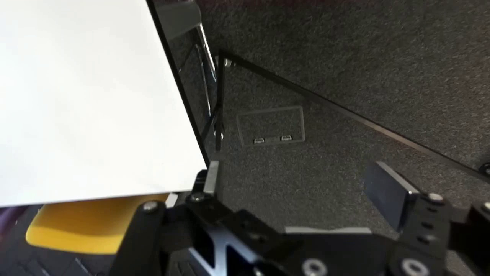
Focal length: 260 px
longest side of the rectangular floor hatch (cm): 35
farther from camera (the rectangular floor hatch vs the rounded yellow chair): rectangular floor hatch
